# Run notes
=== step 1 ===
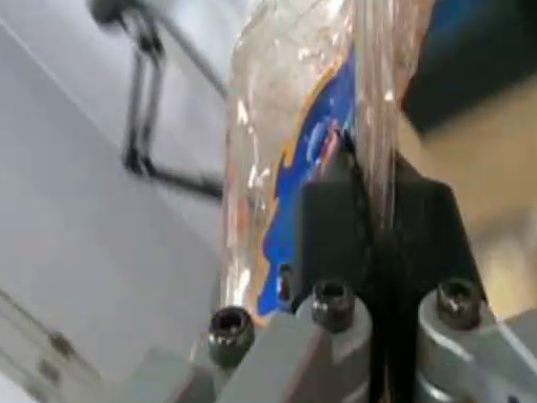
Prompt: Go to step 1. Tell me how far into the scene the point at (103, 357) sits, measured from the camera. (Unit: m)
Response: About 1.21 m.

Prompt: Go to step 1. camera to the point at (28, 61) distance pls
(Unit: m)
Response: About 1.27 m.

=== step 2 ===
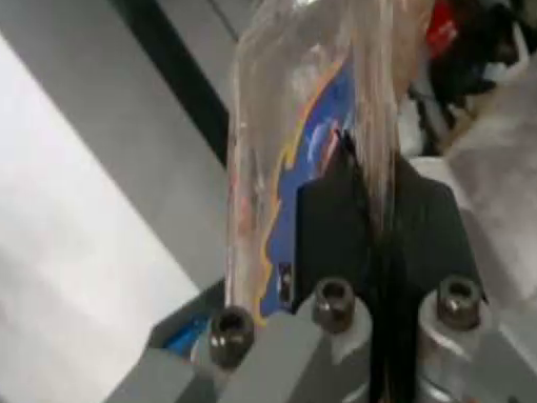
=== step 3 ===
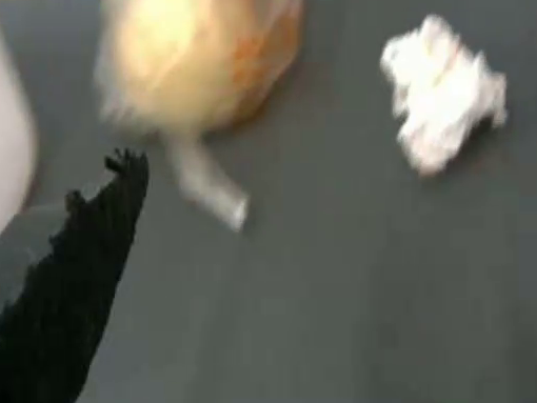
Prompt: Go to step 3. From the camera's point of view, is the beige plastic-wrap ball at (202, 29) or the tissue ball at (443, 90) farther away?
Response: The beige plastic-wrap ball.

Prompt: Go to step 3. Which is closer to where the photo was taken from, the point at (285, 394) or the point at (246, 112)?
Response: The point at (285, 394).

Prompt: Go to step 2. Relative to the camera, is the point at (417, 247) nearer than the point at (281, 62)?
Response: Yes.

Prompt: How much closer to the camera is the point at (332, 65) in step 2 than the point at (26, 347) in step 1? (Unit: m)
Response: 0.99 m.

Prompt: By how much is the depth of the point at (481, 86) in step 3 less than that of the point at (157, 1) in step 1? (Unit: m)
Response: 0.55 m.

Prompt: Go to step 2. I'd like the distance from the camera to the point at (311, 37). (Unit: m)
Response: About 0.15 m.

